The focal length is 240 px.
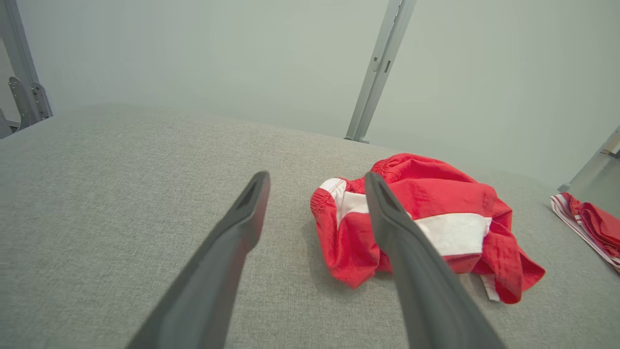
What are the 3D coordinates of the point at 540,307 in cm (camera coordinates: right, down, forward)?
(24.1, 14.7, 23.1)

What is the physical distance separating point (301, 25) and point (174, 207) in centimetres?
59.8

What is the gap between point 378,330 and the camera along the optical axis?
183 mm

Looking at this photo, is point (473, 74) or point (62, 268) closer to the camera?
point (62, 268)

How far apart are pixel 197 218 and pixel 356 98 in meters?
0.645

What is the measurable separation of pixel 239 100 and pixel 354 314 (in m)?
0.687

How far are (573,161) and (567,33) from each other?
22.12 inches

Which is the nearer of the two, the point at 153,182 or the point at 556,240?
the point at 153,182

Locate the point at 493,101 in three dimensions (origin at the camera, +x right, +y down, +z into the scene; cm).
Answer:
(62.8, -22.1, 79.0)

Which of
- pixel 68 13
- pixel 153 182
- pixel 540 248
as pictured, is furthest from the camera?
pixel 68 13

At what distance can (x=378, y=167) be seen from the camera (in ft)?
1.053

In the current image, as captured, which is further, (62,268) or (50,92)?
(50,92)

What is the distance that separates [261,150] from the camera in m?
0.356

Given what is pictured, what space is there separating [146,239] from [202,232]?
0.045 metres

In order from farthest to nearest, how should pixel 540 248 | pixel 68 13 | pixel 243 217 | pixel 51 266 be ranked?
pixel 68 13 > pixel 540 248 > pixel 51 266 > pixel 243 217

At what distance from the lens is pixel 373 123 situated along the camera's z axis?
818 mm

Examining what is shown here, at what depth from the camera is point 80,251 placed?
18.1 cm

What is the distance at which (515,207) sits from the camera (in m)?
0.386

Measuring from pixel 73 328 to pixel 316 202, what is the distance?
0.192 metres

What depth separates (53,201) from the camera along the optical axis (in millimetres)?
210

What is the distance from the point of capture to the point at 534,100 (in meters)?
0.794

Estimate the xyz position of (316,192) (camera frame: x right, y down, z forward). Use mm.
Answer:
(7, 24, 225)

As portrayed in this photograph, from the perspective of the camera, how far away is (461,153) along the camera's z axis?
2.937 ft
